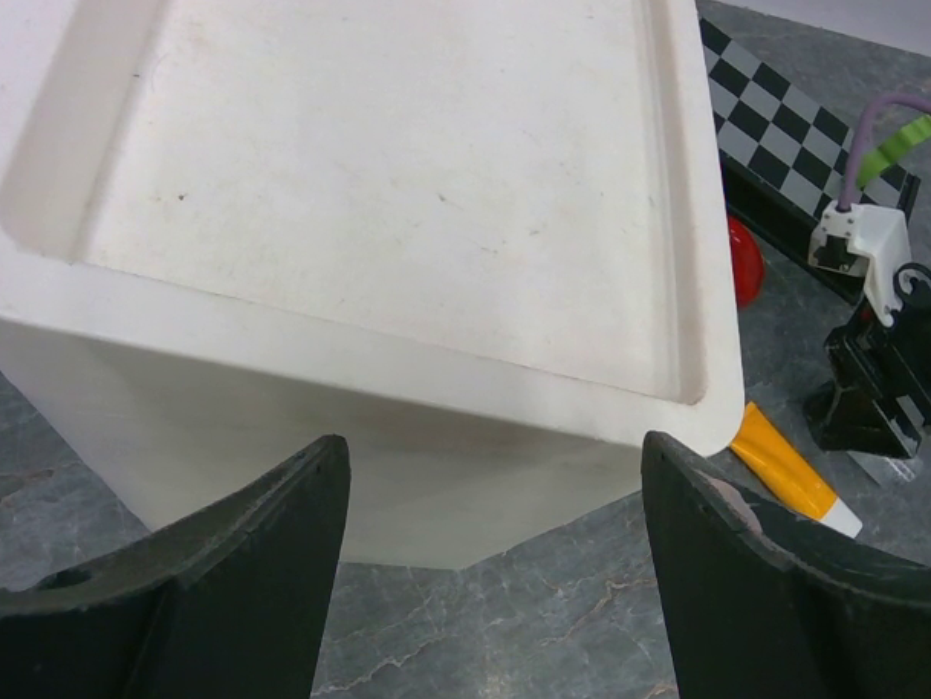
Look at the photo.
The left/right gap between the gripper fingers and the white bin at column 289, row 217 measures 5.4 cm left.
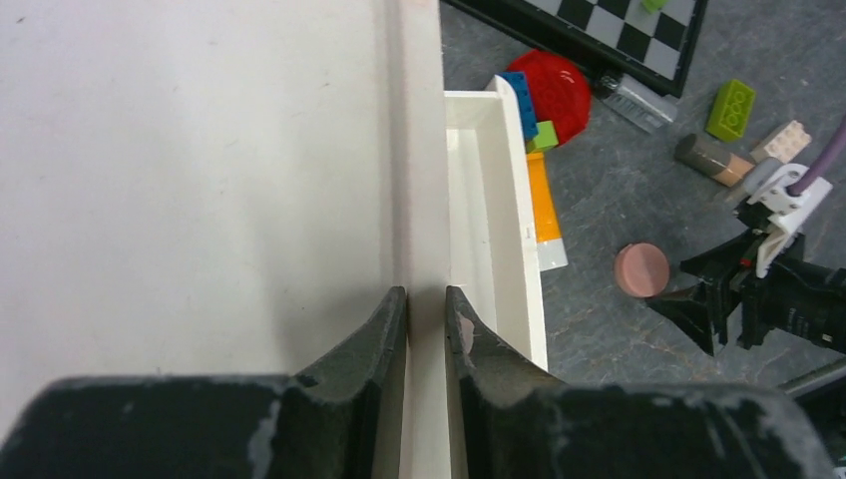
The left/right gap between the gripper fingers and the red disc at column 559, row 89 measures 13.6 cm right.
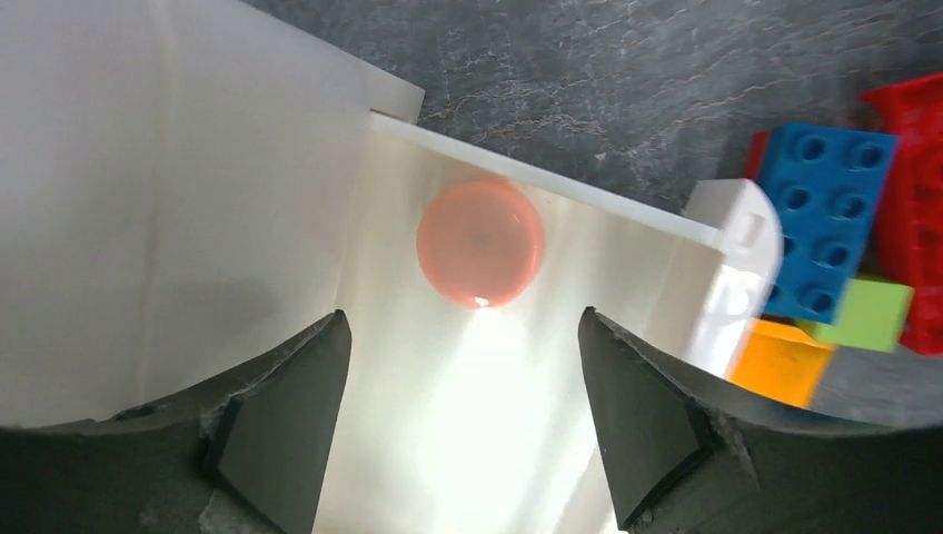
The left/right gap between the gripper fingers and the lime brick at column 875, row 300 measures 14.6 cm right.
